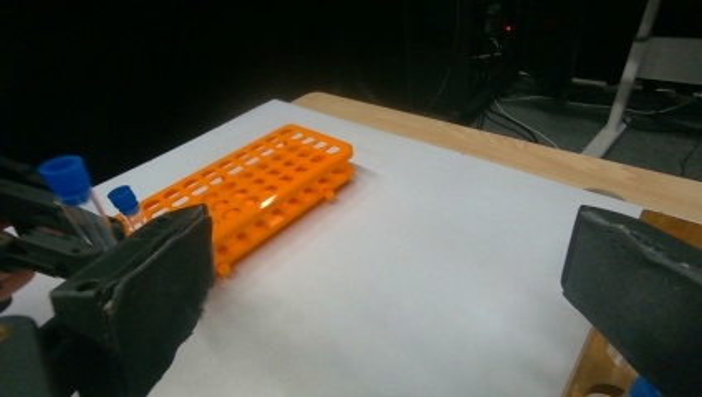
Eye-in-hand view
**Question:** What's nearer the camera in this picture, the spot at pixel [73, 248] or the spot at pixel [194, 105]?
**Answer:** the spot at pixel [73, 248]

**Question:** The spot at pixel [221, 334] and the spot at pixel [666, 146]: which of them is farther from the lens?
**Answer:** the spot at pixel [666, 146]

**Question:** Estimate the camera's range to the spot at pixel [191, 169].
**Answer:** 0.520 m

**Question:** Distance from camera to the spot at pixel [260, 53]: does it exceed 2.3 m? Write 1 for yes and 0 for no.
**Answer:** 0

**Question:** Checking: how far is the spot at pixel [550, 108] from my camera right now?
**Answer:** 1.778 m

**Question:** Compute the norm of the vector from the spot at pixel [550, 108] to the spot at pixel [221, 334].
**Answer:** 1.932 m

